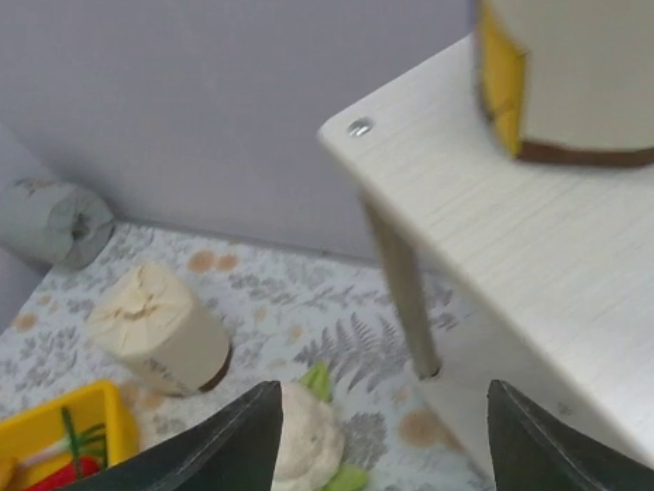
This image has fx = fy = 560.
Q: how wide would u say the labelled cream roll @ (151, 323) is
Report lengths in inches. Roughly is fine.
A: 4
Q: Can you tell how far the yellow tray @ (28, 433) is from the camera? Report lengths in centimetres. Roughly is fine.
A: 60
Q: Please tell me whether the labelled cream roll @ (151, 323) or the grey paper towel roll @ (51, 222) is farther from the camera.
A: grey paper towel roll
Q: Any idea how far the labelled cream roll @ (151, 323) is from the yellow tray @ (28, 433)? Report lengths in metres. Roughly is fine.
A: 0.20
